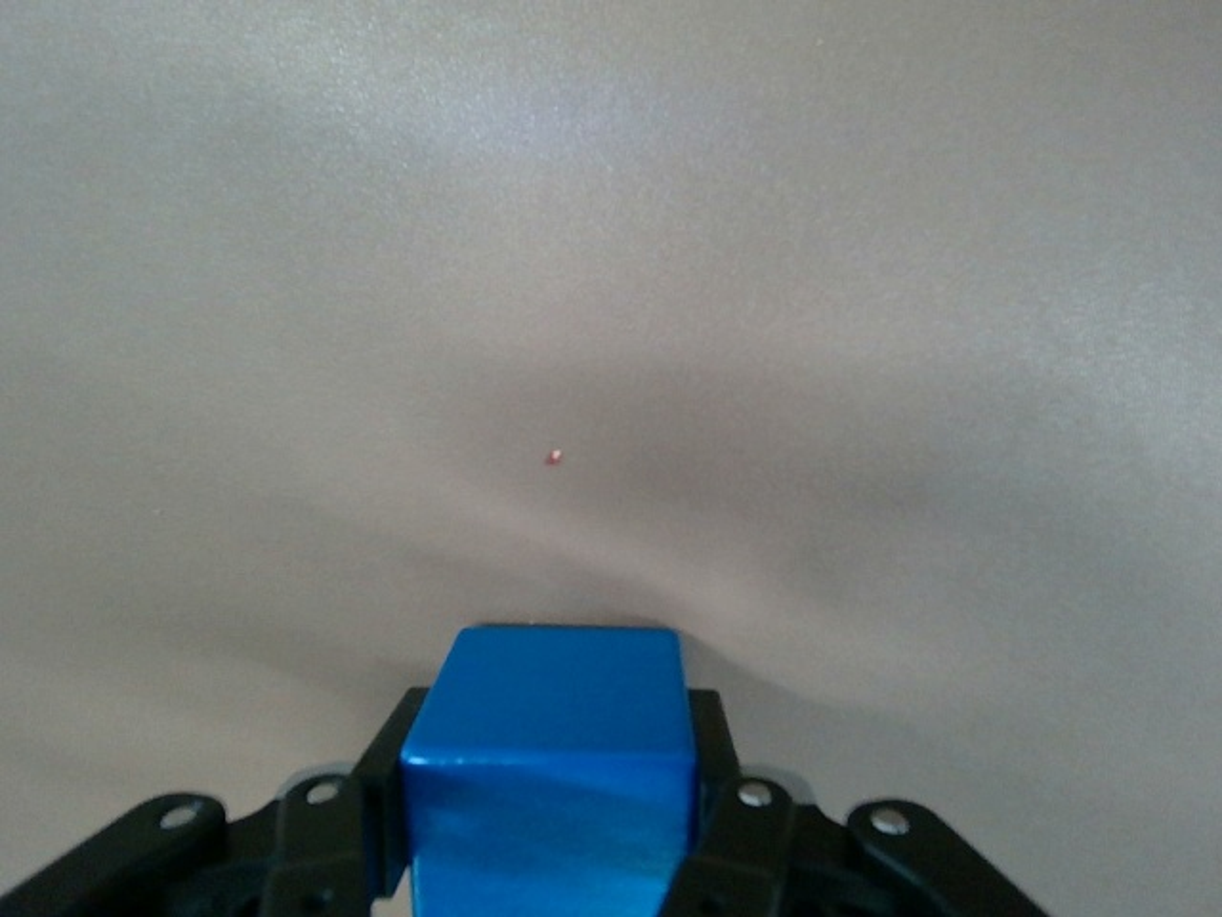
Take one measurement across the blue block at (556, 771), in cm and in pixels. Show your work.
True size ≈ 4.9 cm
Opposite edges: (403, 771), (695, 771)
Size in the image = 695 - 403 = 292 px
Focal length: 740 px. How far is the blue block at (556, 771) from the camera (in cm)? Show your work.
Depth = focal length · true size / size in the image = 740 · 4.9 / 292 = 12.4 cm
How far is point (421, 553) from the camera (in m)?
0.171
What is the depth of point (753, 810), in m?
0.110
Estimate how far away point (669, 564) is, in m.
0.167
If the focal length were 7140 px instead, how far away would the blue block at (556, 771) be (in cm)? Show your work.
Depth = focal length · true size / size in the image = 7140 · 4.9 / 292 = 119.8 cm
